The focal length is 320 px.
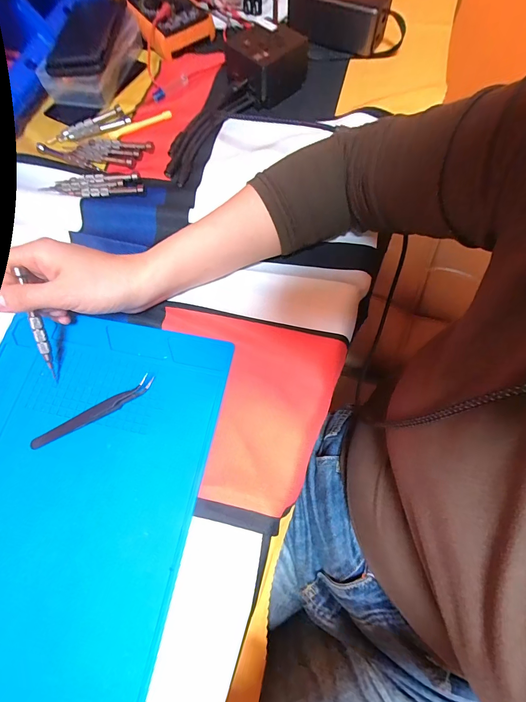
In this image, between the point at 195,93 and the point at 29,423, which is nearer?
the point at 29,423

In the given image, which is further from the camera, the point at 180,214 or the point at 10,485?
the point at 180,214

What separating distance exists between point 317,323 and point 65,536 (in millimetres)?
280

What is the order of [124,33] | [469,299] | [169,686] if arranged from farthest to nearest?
[469,299], [124,33], [169,686]

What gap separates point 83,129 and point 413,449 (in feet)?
1.701

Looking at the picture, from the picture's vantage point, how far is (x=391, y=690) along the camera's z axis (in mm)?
306

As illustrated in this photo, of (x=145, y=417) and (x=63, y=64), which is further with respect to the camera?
(x=63, y=64)

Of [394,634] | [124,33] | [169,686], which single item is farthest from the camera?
[124,33]

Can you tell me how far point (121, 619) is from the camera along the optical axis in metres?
0.228

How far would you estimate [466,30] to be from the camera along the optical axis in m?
0.564

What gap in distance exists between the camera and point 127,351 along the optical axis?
30.5cm

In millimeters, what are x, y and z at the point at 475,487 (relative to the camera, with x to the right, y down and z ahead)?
(118, 76, 179)

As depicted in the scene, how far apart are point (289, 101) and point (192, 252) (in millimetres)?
302

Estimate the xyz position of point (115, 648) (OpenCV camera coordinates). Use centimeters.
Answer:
(-10.7, 21.4, 22.1)

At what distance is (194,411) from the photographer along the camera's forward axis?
28.3cm

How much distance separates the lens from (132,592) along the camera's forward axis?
23.5 cm

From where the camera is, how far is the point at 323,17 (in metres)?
0.461

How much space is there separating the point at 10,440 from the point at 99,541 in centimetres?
12.0

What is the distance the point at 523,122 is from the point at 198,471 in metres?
0.304

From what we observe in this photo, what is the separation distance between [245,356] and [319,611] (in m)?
0.281

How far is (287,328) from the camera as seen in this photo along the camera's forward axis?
0.308 m

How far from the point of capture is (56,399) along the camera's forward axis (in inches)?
11.37

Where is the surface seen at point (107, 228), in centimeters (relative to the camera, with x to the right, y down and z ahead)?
(-17.2, -13.4, 35.5)
